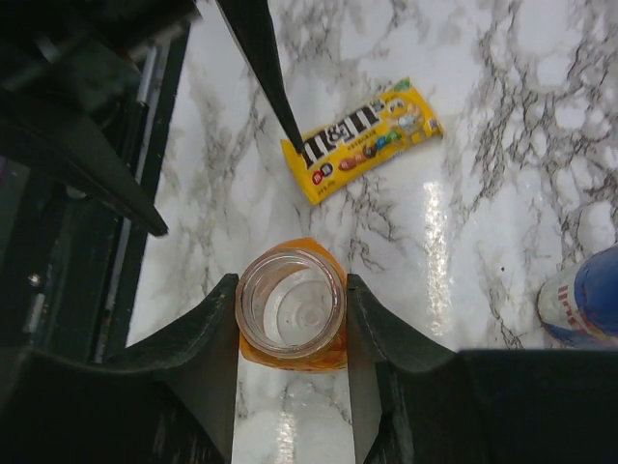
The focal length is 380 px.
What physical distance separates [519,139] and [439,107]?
69mm

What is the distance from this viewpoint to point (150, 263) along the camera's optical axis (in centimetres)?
34.4

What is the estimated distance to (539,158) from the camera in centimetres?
29.0

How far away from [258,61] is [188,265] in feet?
0.704

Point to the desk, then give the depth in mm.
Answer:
[502, 165], 295 mm

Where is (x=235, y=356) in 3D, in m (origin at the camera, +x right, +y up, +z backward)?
(-0.021, -0.034, -0.106)

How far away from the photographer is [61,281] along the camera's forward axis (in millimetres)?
360

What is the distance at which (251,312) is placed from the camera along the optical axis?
131 mm

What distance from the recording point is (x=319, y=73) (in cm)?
36.2

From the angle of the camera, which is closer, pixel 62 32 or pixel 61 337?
pixel 62 32

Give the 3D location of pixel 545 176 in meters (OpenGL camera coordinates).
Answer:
(0.177, 0.044, -0.285)

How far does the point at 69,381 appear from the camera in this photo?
1.58 inches

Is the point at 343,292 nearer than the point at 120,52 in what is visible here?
Yes

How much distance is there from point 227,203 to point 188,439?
28.7cm

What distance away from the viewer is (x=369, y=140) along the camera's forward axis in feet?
0.994

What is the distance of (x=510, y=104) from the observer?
30.8 cm

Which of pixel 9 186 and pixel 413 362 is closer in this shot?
pixel 413 362

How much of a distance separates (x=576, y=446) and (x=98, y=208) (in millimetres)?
419

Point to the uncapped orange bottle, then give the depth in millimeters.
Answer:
(291, 358), 126 millimeters
